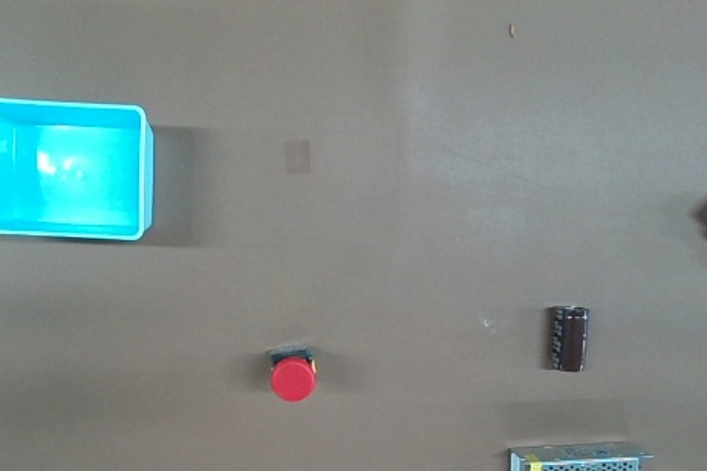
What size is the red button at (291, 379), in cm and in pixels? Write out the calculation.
True span ≈ 3.8 cm
Edge pixels: (271, 379), (316, 379)
Span in pixels = 316 - 271 = 45 px
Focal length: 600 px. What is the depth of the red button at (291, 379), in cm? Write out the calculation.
Distance = focal length * true span / span in pixels = 600 * 3.8 / 45 = 50.7 cm
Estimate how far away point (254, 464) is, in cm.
59.8
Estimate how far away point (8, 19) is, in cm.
52.7
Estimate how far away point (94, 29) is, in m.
0.532
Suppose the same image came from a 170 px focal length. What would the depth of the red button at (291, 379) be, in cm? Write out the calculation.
Distance = focal length * true span / span in pixels = 170 * 3.8 / 45 = 14.4 cm
